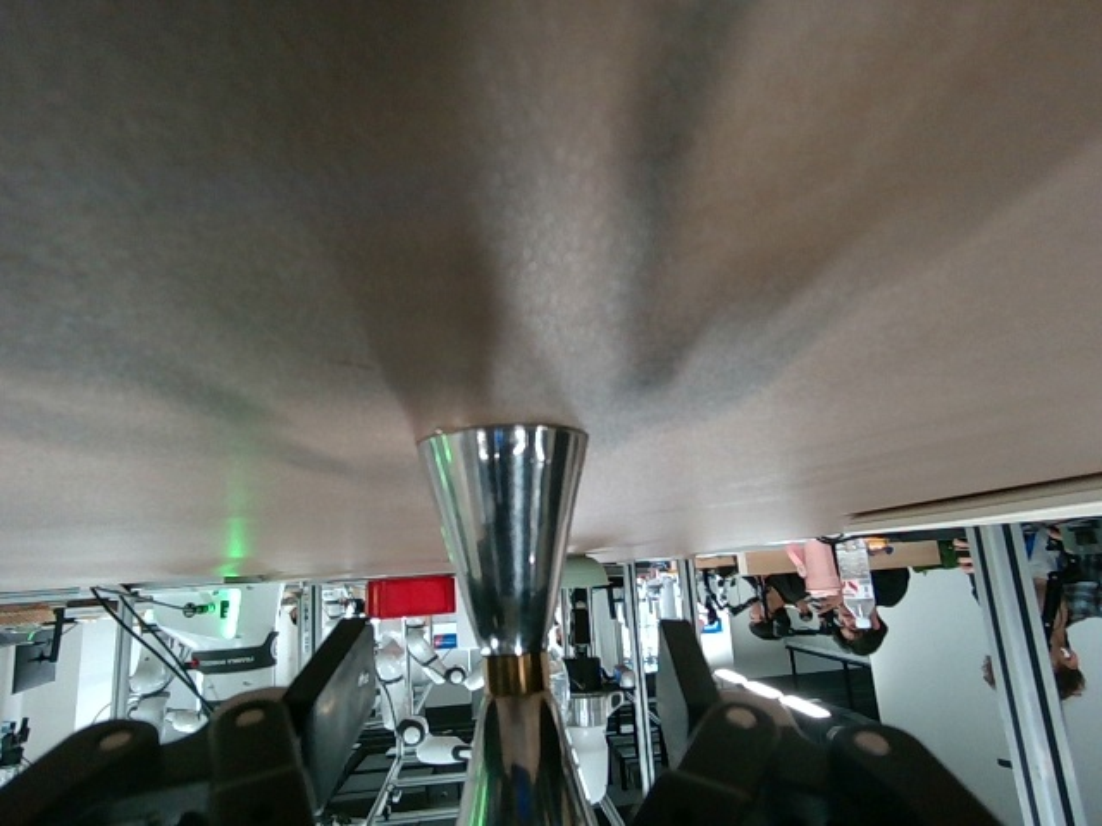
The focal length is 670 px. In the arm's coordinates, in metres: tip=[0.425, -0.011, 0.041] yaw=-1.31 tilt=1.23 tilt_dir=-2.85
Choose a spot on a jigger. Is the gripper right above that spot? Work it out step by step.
Jigger: at (505, 515)
Where the gripper would land: (499, 460)
Offset right in the image: about 0.003 m
Offset up in the image: about 0.033 m (as if seen from straight overhead; perspective puts the point's pixel below the landing spot)
Image right, in the arm's axes = (cos(yaw), sin(yaw)) = (cos(-1.31), sin(-1.31)) = (0.258, -0.966)
Image up, in the arm's axes = (-sin(yaw), cos(yaw)) = (0.966, 0.258)
Move = offset right * image right + offset up * image up = 0.003 * (0.258, -0.966) + 0.033 * (0.966, 0.258) = (0.033, 0.006) m
New position = tip + move = (0.425, -0.011) + (0.033, 0.006) = (0.458, -0.005) m
Distance to move = sqrt(0.033^2 + 0.006^2) = 0.034 m
Lined up (within 0.02 m)? 0.034 >= 0.02, so no
